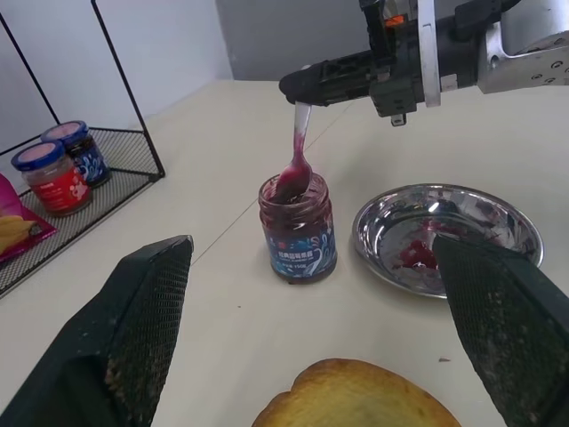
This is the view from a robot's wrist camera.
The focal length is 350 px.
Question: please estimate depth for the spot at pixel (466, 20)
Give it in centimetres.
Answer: Roughly 19.7 centimetres

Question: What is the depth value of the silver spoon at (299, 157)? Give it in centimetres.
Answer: Roughly 25.4 centimetres

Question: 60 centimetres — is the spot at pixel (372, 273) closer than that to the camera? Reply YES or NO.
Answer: YES

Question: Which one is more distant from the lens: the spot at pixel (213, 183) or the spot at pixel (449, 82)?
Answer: The spot at pixel (213, 183)

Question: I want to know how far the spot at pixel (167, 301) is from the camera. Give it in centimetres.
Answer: Roughly 8.1 centimetres

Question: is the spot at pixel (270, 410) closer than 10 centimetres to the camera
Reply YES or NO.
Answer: NO

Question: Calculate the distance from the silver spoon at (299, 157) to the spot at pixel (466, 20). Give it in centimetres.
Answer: Roughly 12.8 centimetres

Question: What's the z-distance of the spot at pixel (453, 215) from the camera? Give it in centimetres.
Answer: Roughly 30.8 centimetres

